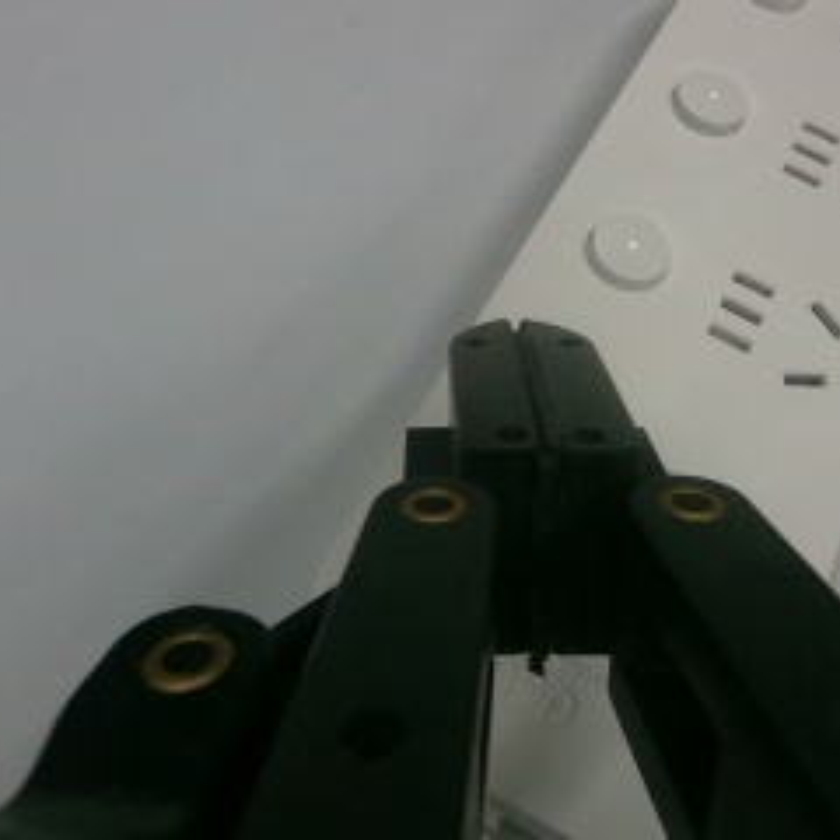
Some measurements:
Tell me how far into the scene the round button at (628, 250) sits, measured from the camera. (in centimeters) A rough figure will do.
It's about 13 centimeters away.
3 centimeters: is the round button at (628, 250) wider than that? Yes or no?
No.
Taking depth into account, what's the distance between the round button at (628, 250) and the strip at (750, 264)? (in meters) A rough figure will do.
Close to 0.02 meters.
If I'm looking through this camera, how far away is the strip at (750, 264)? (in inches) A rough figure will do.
Depth: 5 inches.
